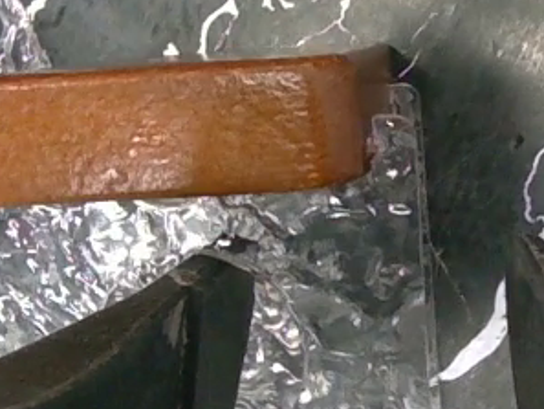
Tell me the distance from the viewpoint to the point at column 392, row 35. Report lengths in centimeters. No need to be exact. 18 centimeters
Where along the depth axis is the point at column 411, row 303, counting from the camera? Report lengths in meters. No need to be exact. 0.19 meters
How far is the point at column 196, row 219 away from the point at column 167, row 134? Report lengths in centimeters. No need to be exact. 9 centimeters
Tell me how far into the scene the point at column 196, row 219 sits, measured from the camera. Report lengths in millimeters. 197 millimeters
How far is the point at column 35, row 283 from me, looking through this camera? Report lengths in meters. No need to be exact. 0.21 meters
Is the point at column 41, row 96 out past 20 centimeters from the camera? no
